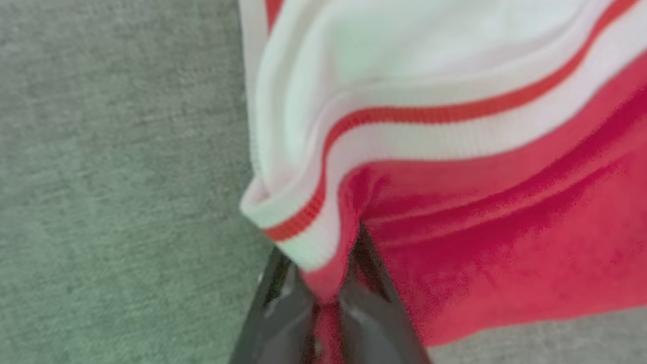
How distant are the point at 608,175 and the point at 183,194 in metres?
0.092

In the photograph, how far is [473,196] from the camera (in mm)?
101

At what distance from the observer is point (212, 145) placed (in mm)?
99

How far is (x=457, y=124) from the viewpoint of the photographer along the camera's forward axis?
9.4 centimetres

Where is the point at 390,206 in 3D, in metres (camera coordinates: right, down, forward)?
(0.014, 0.005, 0.100)

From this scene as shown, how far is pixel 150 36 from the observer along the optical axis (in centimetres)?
9.5

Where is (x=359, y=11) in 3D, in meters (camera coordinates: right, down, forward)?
(0.006, -0.031, 0.086)

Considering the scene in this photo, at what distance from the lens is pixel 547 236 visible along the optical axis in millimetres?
105

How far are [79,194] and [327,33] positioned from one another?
61mm

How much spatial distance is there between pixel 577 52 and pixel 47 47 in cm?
10.7

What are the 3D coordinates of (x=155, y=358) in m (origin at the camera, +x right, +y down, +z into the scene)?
(-0.037, 0.039, 0.110)

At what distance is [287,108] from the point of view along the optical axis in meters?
0.087

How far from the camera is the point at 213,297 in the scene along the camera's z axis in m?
0.107

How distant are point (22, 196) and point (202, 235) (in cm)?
3.8

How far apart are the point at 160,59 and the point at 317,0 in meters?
0.034

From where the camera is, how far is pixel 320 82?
0.087 m

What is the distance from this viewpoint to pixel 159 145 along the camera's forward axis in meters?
0.099
